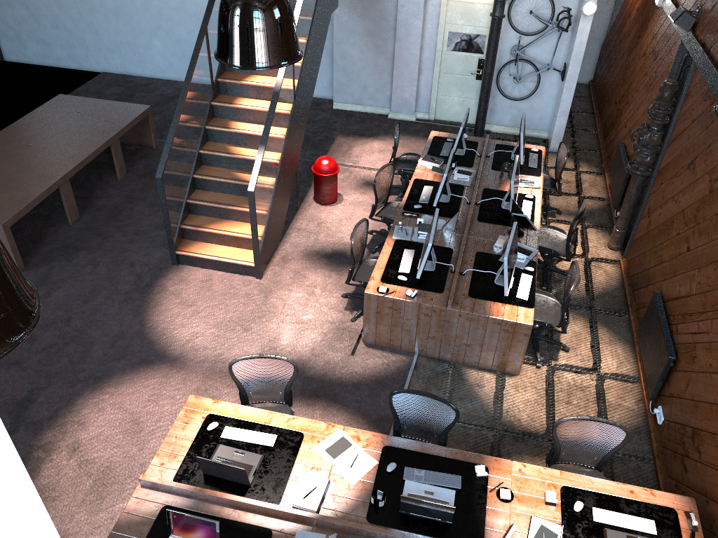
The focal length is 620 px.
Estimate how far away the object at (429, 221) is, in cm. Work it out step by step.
Endpoints: (421, 216), (444, 225)
Physical size ≈ 30.1 cm
Size in the image = √((444 - 421)² + (225 - 216)²) = 25 px
Depth = focal length · physical size / size in the image = 620 · 30.1 / 25 = 746.5 cm
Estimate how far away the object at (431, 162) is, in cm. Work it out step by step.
Endpoints: (419, 159), (442, 164)
Physical size ≈ 33.9 cm
Size in the image = √((442 - 419)² + (164 - 159)²) = 24 px
Depth = focal length · physical size / size in the image = 620 · 33.9 / 24 = 875.8 cm
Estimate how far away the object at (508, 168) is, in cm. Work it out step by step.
Endpoints: (519, 155), (500, 179)
Physical size ≈ 41.1 cm
Size in the image = √((519 - 500)² + (179 - 155)²) = 31 px
Depth = focal length · physical size / size in the image = 620 · 41.1 / 31 = 822.0 cm
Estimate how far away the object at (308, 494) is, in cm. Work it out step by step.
Endpoints: (319, 472), (303, 510)
Physical size ≈ 30.9 cm
Size in the image = √((319 - 303)² + (510 - 472)²) = 41 px
Depth = focal length · physical size / size in the image = 620 · 30.9 / 41 = 467.3 cm
